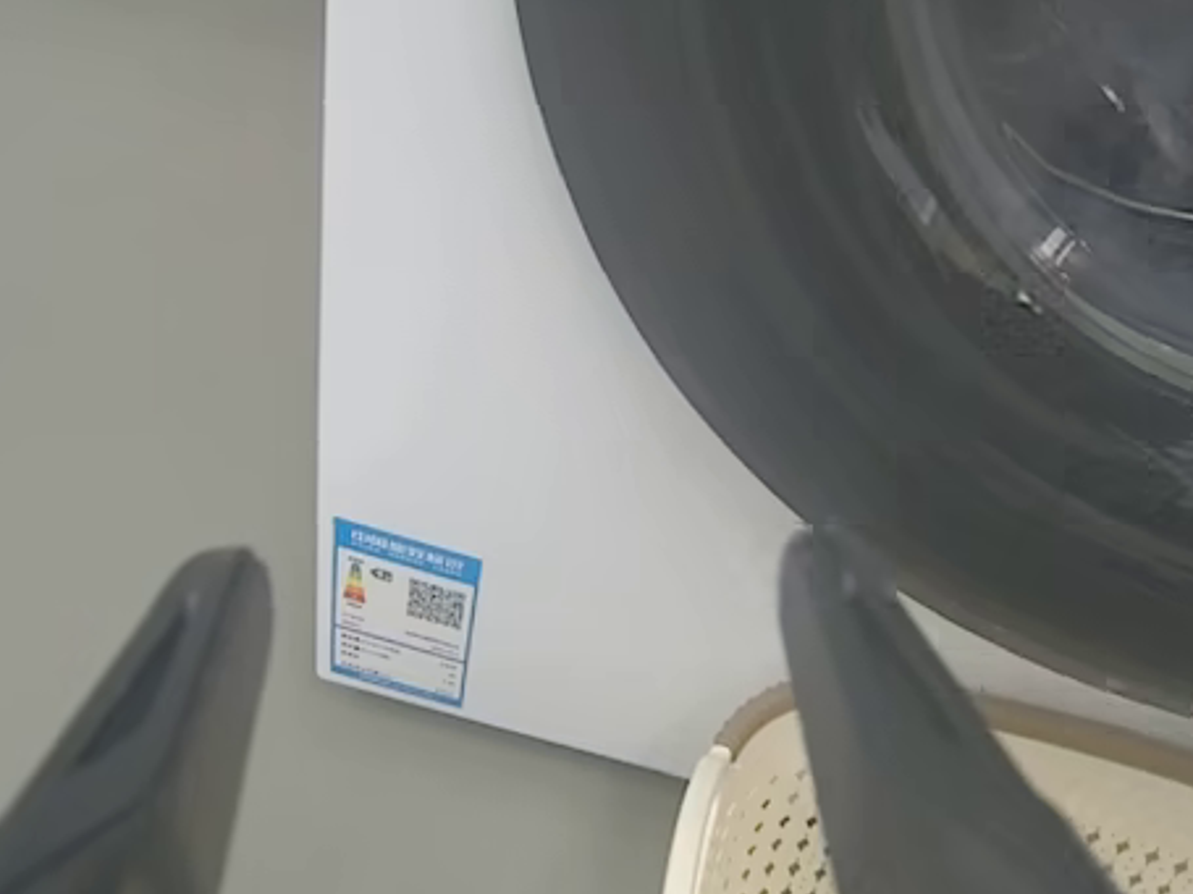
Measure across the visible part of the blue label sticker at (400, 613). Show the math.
True span ≈ 6.2 cm
Edges: (334, 605), (472, 623)
Apparent span = √((472 - 334)² + (623 - 605)²) = 139 px
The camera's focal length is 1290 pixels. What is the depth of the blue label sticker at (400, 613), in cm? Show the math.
Distance from the camera = focal length × true span / apparent span = 1290 × 6.2 / 139 = 57.5 cm
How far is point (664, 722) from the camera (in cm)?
55.6
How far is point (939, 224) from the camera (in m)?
0.372
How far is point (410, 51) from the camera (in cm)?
38.6
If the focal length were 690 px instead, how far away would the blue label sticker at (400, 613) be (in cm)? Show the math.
Distance from the camera = focal length × true span / apparent span = 690 × 6.2 / 139 = 30.8 cm
